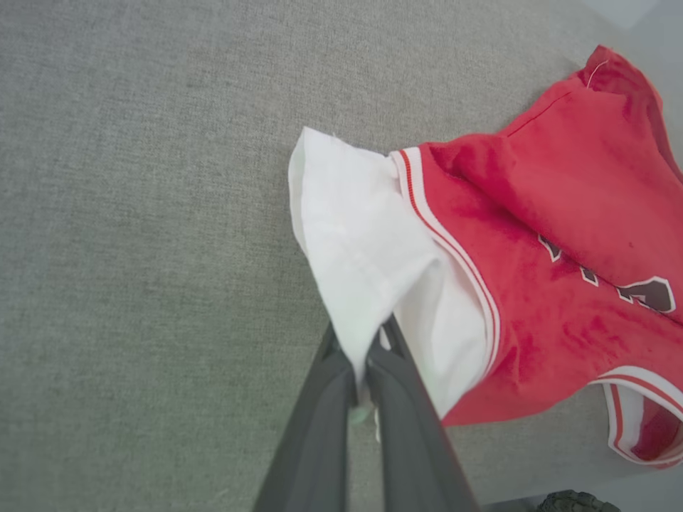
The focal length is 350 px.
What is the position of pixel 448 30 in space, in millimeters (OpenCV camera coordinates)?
(75, -158, 241)

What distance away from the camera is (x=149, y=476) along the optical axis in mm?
136

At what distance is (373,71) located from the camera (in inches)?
8.07

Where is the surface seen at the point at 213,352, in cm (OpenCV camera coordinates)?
(-5.3, 4.0, 14.8)

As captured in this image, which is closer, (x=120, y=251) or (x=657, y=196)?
(x=120, y=251)

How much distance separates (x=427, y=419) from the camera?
61 millimetres

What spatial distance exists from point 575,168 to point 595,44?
0.709 feet

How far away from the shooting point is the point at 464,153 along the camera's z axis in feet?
0.585

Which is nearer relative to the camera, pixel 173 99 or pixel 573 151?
pixel 173 99

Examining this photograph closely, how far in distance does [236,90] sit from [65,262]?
105 millimetres

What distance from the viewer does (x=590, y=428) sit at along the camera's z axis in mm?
203

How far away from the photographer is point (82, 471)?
130mm

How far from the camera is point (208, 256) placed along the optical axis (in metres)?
0.153

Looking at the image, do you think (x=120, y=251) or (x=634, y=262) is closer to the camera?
(x=120, y=251)

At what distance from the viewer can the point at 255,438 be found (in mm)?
148

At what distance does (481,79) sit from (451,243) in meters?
0.146

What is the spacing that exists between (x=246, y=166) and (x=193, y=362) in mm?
89
